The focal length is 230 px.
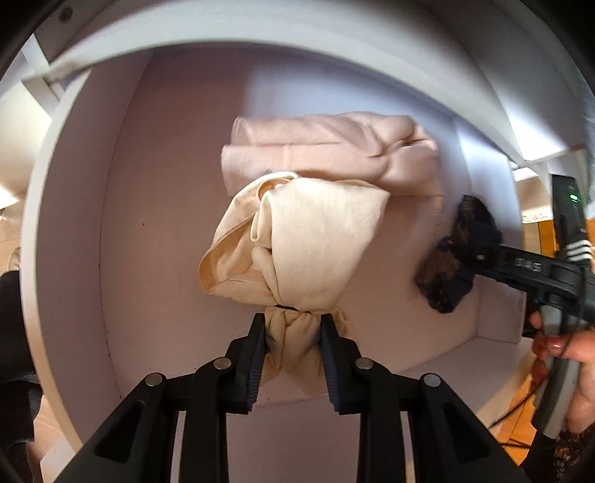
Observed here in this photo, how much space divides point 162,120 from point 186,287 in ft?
0.510

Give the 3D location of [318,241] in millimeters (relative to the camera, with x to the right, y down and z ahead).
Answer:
(10, -6, 88)

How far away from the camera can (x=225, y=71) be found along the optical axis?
0.580 feet

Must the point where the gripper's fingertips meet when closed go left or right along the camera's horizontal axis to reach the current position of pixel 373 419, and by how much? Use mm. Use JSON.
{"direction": "right", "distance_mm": 22}

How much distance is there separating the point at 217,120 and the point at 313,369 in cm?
21.0

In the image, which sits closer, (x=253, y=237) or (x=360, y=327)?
(x=253, y=237)

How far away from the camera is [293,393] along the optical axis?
0.177m

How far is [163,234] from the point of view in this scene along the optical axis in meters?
0.157

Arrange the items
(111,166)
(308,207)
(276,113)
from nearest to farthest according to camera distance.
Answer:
(308,207) → (111,166) → (276,113)

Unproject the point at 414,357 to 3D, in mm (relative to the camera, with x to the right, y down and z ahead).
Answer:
(143, 118, 224)

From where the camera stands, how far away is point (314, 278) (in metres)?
0.092

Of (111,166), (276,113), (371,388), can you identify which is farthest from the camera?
(276,113)

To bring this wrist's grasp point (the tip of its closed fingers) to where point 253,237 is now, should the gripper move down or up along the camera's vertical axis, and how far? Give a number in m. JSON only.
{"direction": "up", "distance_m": 0.043}

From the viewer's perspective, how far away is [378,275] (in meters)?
0.211

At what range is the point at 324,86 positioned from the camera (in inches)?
8.23

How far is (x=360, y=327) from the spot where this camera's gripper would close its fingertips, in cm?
10.2

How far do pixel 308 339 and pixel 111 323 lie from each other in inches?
6.34

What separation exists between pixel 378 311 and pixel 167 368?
7.84 inches

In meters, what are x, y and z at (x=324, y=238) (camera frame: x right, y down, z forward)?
(0.012, -0.008, 0.087)

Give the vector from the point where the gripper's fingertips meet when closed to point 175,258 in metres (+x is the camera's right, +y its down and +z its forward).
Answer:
(-0.090, -0.035, 0.028)

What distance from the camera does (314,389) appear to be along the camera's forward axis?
10.7 cm

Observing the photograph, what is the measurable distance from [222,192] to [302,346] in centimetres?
13.4

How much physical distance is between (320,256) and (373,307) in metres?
0.145

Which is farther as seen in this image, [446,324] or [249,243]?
[446,324]

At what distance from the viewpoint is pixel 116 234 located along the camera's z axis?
14.4cm

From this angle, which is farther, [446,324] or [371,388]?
[446,324]

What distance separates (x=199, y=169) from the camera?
167 mm
